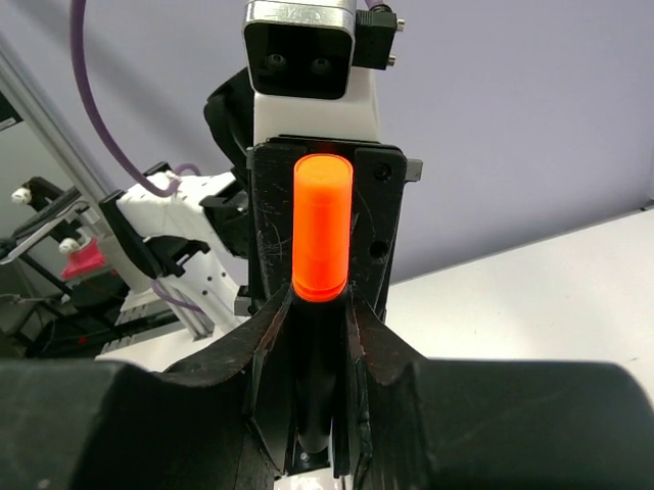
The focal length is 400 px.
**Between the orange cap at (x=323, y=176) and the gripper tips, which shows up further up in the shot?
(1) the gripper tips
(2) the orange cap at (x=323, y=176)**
(2) the orange cap at (x=323, y=176)

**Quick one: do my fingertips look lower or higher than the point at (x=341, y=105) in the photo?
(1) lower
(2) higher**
(1) lower

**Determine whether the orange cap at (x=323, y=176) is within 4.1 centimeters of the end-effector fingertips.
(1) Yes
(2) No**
(2) No

